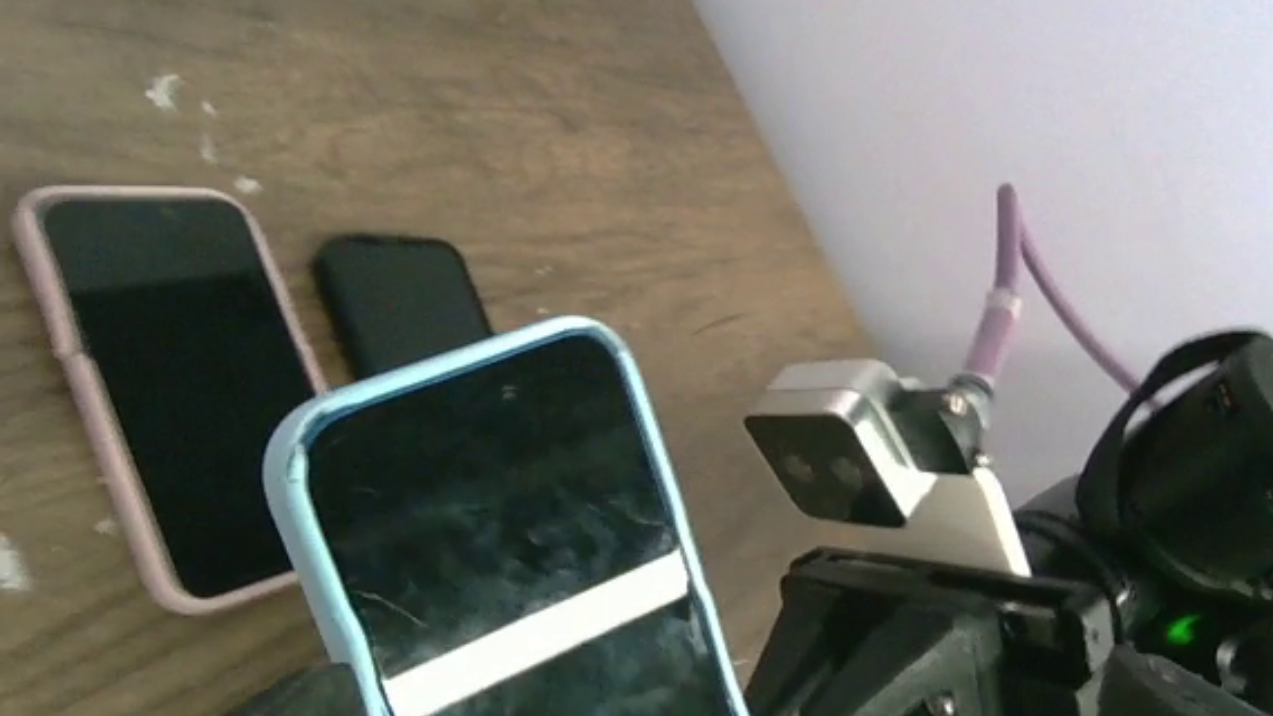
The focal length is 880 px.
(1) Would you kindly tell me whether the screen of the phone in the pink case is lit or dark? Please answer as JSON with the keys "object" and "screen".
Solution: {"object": "phone in pink case", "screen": "dark"}
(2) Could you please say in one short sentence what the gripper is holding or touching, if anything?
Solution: The gripper appears to be holding a phone in a light blue case.
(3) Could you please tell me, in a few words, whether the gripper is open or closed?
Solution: Partly open, around an object
(4) Before the grasp: does the pink phone at [157, 388] fit within a 20 cm grip aperture? (Y/N)
Solution: Y
